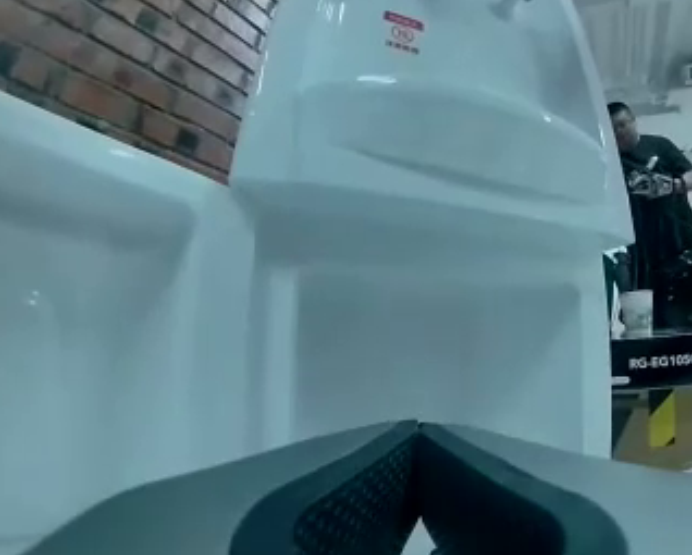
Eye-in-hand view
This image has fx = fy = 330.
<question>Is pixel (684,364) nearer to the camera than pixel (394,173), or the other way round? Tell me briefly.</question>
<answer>pixel (394,173)</answer>
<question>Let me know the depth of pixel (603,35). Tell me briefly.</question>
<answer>188cm.</answer>
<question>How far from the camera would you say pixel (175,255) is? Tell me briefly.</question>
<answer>Roughly 15cm.</answer>
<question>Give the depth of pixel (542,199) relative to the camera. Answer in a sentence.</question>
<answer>I'd estimate 18cm.</answer>
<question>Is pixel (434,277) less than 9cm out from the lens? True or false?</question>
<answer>False.</answer>
